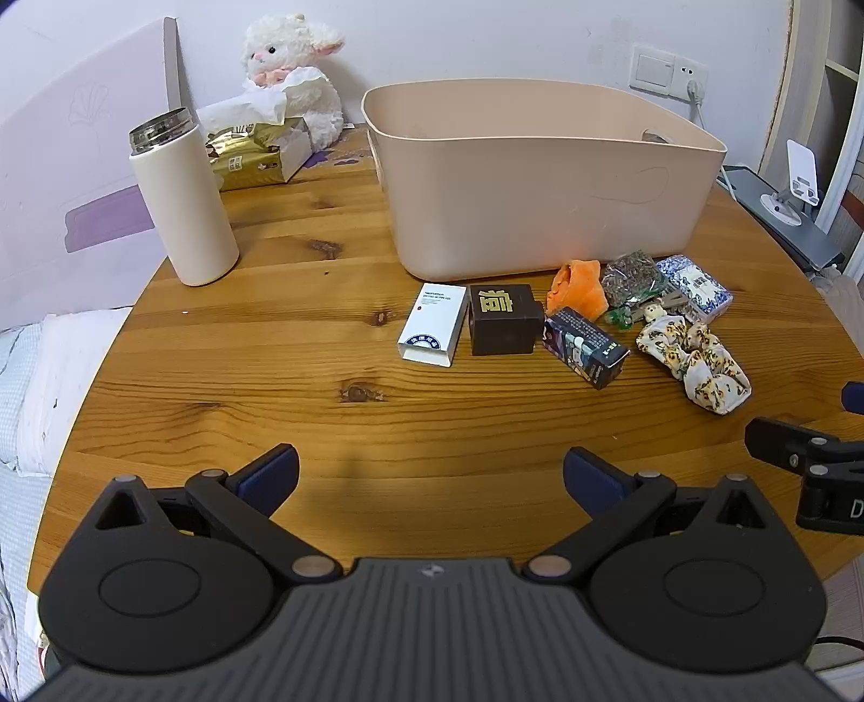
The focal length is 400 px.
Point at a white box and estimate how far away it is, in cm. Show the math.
Position in the image: (430, 335)
Endpoints: (409, 315), (460, 330)
Apparent span = √((460 − 409)² + (330 − 315)²) = 53 px
Physical span ≈ 3.4 cm
Distance = focal length × physical span / apparent span = 400 × 3.4 / 53 = 25.7 cm
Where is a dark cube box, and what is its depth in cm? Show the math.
Position in the image: (505, 318)
Endpoints: (468, 320), (543, 318)
Apparent span = √((543 − 468)² + (320 − 318)²) = 75 px
Physical span ≈ 4.5 cm
Distance = focal length × physical span / apparent span = 400 × 4.5 / 75 = 24.0 cm
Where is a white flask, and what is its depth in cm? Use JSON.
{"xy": [169, 159], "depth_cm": 23.0}
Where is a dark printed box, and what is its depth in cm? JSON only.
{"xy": [571, 337], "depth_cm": 23.2}
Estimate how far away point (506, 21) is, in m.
0.478
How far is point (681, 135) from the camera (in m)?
0.297
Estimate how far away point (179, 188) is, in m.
0.251
